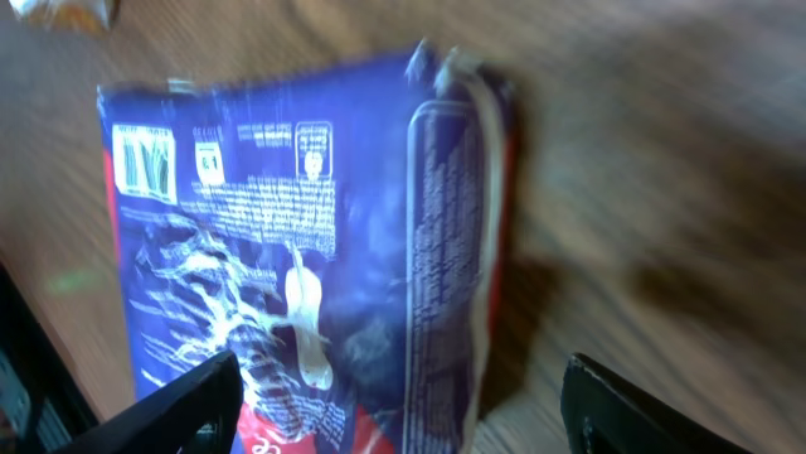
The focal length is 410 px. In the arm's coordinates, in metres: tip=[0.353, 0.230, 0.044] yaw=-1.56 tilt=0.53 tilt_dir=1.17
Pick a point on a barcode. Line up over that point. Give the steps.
Barcode: pixel (144, 153)
Spot straight below the gripper: (398, 375)
Error right in the image ≈ -0.079 m
Error up in the image ≈ 0.050 m
Image right, in the arm's axes = (cos(yaw), sin(yaw)) = (cos(-1.56), sin(-1.56)) = (0.011, -1.000)
Image up, in the arm's axes = (-sin(yaw), cos(yaw)) = (1.000, 0.011)
Move = error right × image right + error up × image up = -0.079 × (0.011, -1.000) + 0.050 × (1.000, 0.011) = (0.049, 0.080) m
Goal = tip + move = (0.353, 0.230) + (0.049, 0.080) = (0.402, 0.310) m
Distance to move = √(0.049² + 0.080²) = 0.094 m
Lined up before the move (within 0.02 m)? 0.094 ≥ 0.02, so no
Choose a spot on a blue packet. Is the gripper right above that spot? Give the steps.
Blue packet: pixel (306, 188)
Spot straight below the gripper: (398, 375)
Error right in the image ≈ -0.021 m
Error up in the image ≈ 0.043 m
Image right, in the arm's axes = (cos(yaw), sin(yaw)) = (cos(-1.56), sin(-1.56)) = (0.011, -1.000)
Image up, in the arm's axes = (-sin(yaw), cos(yaw)) = (1.000, 0.011)
Move = error right × image right + error up × image up = -0.021 × (0.011, -1.000) + 0.043 × (1.000, 0.011) = (0.043, 0.021) m
Goal = tip + move = (0.353, 0.230) + (0.043, 0.021) = (0.396, 0.251) m
Distance to move = √(0.043² + 0.021²) = 0.048 m
Lined up (within 0.02 m)? 0.048 ≥ 0.02, so no
